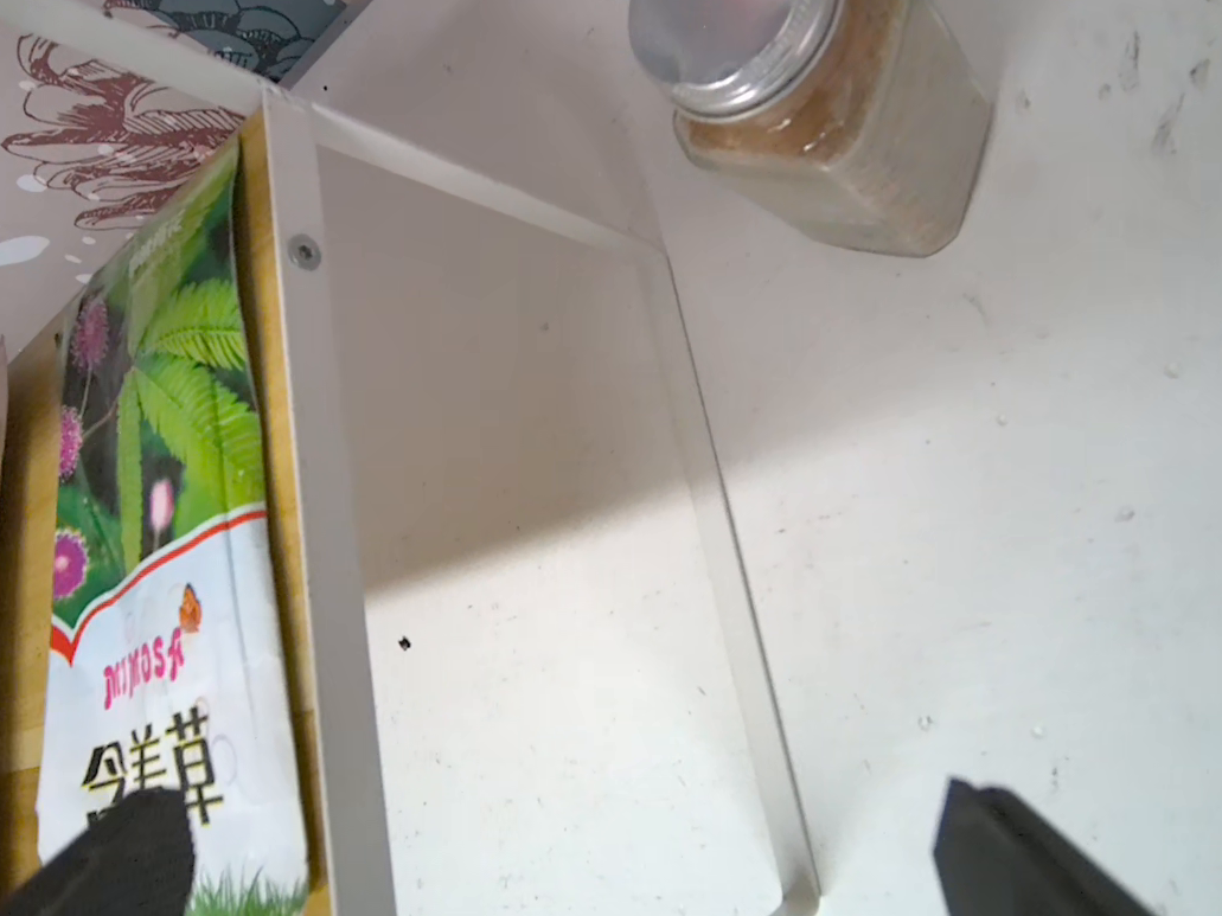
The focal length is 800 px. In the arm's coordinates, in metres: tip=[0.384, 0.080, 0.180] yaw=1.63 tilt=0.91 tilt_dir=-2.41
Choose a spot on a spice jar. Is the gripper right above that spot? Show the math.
Spice jar: pixel (810, 65)
Where the gripper would land: (944, 672)
Gap right in the picture ≈ 0.011 m (measured parallel to the ground, though from here the point appears left of the landing spot)
Gap up in the picture ≈ 0.120 m
Picture right, in the arm's axes = (cos(yaw), sin(yaw)) = (cos(1.63), sin(1.63)) = (-0.059, 0.998)
Picture up, in the arm's axes = (-sin(yaw), cos(yaw)) = (-0.998, -0.059)
Move = gap right * picture right + gap up * picture up = 0.011 * (-0.059, 0.998) + 0.120 * (-0.998, -0.059) = (-0.120, 0.004) m
Goal = tip + move = (0.384, 0.080) + (-0.120, 0.004) = (0.264, 0.084) m
Distance to move = sqrt((-0.120)^2 + 0.004^2) = 0.120 m
Lined up (within 0.02 m)? 0.120 >= 0.02, so no
